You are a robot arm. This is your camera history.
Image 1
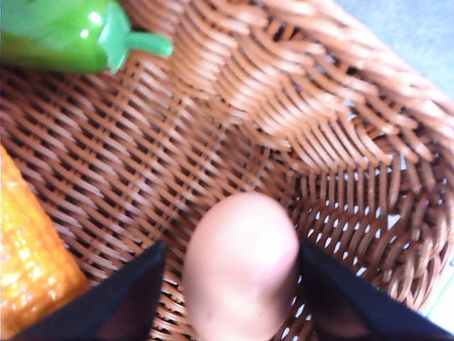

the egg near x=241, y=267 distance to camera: 4.1 inches
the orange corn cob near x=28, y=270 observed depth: 4.0 inches
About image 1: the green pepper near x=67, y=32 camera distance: 4.0 inches
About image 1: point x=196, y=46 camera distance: 4.6 inches
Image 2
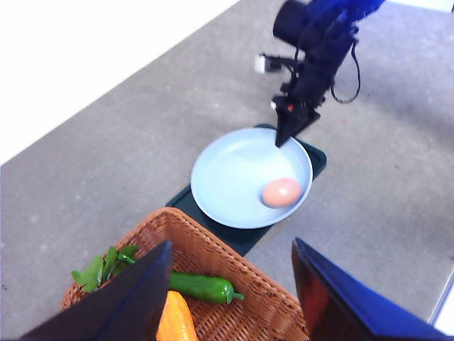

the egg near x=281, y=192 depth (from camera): 20.3 inches
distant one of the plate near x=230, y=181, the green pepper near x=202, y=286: the plate
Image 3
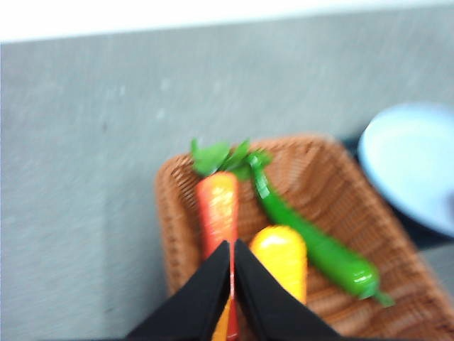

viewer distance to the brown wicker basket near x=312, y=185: 14.2 inches
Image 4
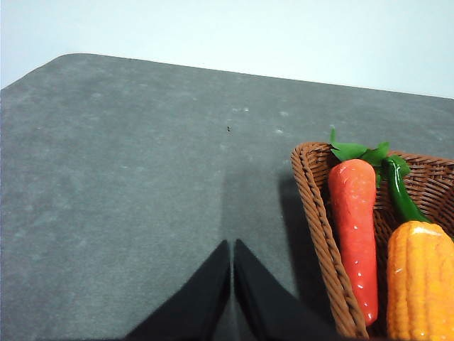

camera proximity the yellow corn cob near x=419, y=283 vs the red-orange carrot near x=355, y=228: the yellow corn cob
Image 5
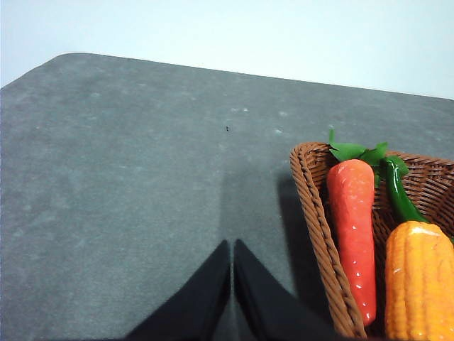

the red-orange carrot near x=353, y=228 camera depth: 10.0 inches
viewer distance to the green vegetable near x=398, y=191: 12.1 inches
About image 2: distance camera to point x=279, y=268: 18.3 inches
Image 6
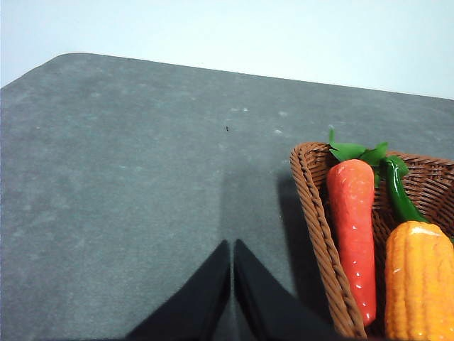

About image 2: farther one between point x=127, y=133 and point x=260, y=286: point x=127, y=133
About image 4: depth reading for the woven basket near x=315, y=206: 9.4 inches
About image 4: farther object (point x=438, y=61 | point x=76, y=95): point x=438, y=61
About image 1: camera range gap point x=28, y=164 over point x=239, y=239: 1.1 inches
